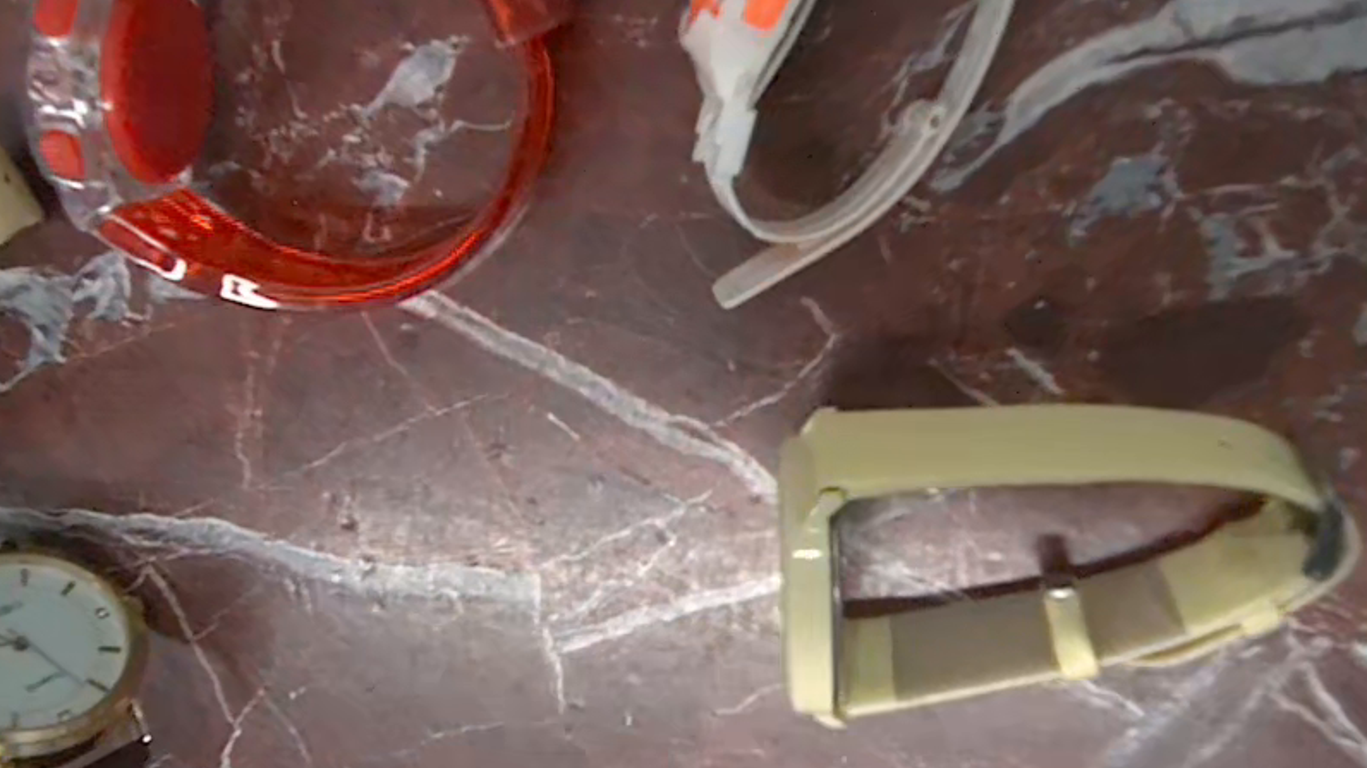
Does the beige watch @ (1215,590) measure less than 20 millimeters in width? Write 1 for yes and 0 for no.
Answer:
0
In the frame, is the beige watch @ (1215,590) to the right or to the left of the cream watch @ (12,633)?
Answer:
right
